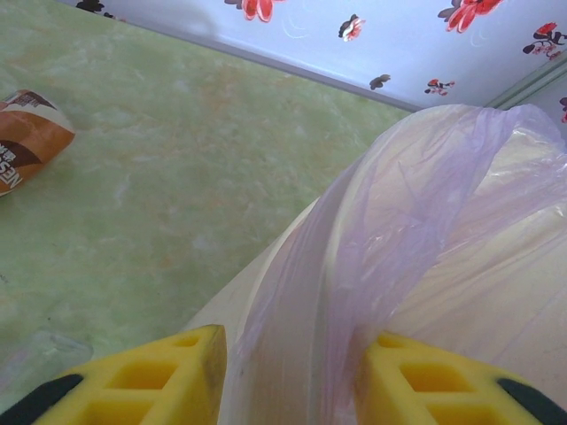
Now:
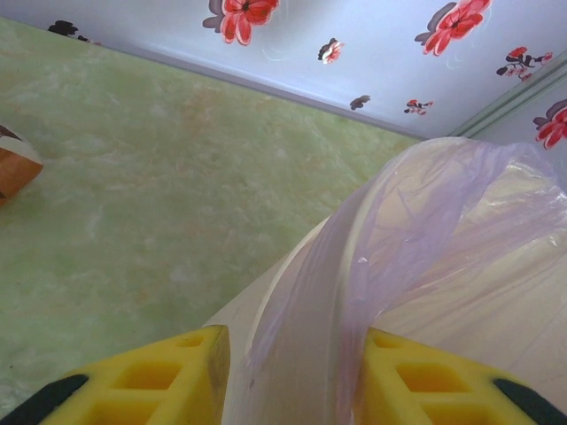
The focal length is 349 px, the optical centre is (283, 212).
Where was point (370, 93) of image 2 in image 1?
[390, 72]
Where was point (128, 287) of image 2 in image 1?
[153, 252]
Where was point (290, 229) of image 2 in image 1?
[307, 205]
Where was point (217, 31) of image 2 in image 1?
[238, 7]
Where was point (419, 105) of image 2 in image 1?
[440, 85]
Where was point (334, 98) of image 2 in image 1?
[354, 77]
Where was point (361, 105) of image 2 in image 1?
[380, 85]
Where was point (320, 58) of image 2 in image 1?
[340, 36]
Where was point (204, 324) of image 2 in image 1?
[224, 290]
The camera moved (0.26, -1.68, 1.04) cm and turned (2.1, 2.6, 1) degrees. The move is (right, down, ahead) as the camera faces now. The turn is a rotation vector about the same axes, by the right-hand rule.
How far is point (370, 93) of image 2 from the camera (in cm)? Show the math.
In image 1: (390, 72)
Lens distortion: small
With the camera's turn undone = (390, 72) rotated by (-2.1, -2.6, -1) degrees = (369, 87)
Parallax in y = 87 - 93 = -6 px, too small to triangulate
Estimated depth ≈ 65.6 cm
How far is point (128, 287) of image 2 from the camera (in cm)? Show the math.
In image 1: (153, 252)
Lens distortion: small
With the camera's turn undone = (153, 252) rotated by (-2.1, -2.6, -1) degrees = (135, 268)
Parallax in y = 268 - 287 = -19 px
Pixels from centre = 268 - 212 = 56 px
Depth = (focal length × move down - pixels from centre × move ahead) / parallax = (349 × (-1.68) - 56 × 1.04) / (-19) = (-586.32 - 58.24) / (-19) = -644.56 / (-19) = 33.9 cm
